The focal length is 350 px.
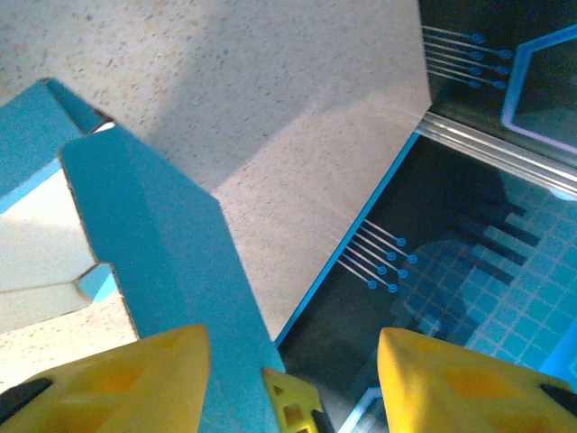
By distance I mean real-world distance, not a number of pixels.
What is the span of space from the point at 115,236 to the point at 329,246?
603 millimetres

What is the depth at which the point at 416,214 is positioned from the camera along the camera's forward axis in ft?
2.484

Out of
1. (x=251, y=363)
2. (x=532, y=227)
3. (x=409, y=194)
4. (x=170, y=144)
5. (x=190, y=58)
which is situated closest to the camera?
(x=251, y=363)

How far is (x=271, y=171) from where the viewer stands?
1.423 feet

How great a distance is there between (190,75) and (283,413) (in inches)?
9.96

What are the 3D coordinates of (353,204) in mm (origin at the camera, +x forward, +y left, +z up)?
(687, -128, 23)

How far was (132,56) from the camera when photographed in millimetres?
242

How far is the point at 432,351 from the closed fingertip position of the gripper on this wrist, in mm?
35

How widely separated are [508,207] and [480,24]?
371 mm

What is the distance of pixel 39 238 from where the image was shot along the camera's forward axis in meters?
0.258

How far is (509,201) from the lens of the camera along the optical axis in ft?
2.249

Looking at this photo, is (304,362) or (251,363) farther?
(304,362)

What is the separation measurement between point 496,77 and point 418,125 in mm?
241

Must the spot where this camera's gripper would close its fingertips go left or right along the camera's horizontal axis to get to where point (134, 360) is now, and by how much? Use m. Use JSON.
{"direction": "left", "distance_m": 0.032}

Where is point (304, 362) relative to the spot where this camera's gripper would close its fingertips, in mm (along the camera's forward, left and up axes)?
(687, -34, -291)

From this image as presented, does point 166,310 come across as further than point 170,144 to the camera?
No

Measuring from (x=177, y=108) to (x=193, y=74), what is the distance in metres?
0.031

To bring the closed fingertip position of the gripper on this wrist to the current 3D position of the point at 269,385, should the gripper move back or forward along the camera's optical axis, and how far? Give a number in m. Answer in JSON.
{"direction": "forward", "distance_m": 0.105}

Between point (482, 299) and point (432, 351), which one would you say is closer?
point (432, 351)

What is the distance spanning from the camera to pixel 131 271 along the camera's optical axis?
0.409 feet

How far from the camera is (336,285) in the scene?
31.21 inches

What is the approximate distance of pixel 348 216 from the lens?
700 mm

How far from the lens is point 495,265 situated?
67.0 cm

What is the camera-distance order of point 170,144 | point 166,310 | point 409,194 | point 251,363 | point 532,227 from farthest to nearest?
point 409,194, point 532,227, point 170,144, point 251,363, point 166,310

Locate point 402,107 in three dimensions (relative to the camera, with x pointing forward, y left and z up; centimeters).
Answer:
(62.9, -20.5, 19.4)

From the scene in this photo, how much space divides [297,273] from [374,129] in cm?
29.1

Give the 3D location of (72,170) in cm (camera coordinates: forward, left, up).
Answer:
(12.4, 7.7, 1.6)
